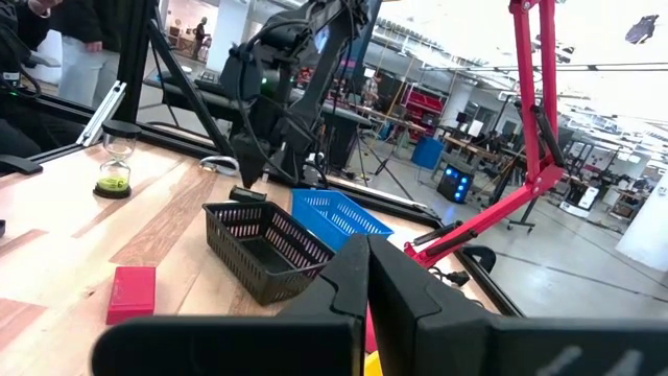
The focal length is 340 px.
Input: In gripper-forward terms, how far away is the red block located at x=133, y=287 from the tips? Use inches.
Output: ~6.3 inches
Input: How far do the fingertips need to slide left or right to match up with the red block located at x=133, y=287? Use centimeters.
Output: 19.5 centimeters left
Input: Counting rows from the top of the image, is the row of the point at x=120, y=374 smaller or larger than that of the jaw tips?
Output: larger
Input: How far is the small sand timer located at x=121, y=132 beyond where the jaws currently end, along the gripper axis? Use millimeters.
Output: ~342 millimeters
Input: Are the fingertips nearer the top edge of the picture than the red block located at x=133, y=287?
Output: yes
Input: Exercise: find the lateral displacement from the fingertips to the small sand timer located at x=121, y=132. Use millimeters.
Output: 290 millimeters left
